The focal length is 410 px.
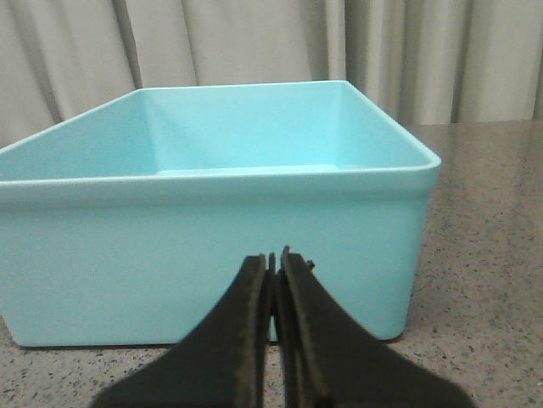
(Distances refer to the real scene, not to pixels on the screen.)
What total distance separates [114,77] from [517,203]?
555 mm

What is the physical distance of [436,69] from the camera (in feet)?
2.159

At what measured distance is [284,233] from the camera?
0.647 feet

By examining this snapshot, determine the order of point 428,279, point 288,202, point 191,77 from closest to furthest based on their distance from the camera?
point 288,202 < point 428,279 < point 191,77

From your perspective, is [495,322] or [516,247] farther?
[516,247]

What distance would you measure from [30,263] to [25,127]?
0.556 metres

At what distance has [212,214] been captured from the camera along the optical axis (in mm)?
193

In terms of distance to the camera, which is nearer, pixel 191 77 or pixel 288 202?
pixel 288 202

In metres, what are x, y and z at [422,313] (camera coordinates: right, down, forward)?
(0.089, 0.076, 0.248)

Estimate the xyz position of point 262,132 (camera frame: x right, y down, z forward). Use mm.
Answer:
(-11, -63, 494)

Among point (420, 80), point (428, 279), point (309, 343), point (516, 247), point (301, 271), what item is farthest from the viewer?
point (420, 80)

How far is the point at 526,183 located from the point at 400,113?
1.038 ft

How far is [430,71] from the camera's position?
0.666 meters

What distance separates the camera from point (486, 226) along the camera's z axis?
34.6cm

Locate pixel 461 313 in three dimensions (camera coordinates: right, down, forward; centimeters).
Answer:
(11.1, 7.5, 24.7)

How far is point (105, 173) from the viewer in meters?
0.372

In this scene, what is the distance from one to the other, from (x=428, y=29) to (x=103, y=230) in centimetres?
61.5

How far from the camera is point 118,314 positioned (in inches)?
8.66

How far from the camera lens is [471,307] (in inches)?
9.88

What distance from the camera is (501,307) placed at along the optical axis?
250 mm

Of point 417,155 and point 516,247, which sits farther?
point 516,247

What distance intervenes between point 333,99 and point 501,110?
36.8cm

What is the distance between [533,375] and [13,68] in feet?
2.380
